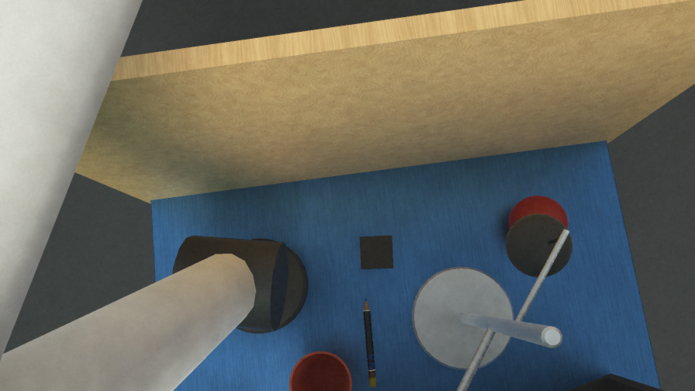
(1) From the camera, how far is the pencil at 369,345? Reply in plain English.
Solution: Roughly 82.8 cm.
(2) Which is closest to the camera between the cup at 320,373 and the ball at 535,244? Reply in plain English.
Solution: The ball is the nearer one.
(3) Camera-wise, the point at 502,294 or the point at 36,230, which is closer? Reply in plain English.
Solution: The point at 36,230.
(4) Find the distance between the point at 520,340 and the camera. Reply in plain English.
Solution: Somewhere near 82.6 cm.
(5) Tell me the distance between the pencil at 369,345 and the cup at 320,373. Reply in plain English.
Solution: Roughly 8.5 cm.
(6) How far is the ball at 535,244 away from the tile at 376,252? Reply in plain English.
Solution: I get 33.9 cm.
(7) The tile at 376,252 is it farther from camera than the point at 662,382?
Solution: No
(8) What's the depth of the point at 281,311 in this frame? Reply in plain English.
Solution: The camera is 70.5 cm from the point at 281,311.
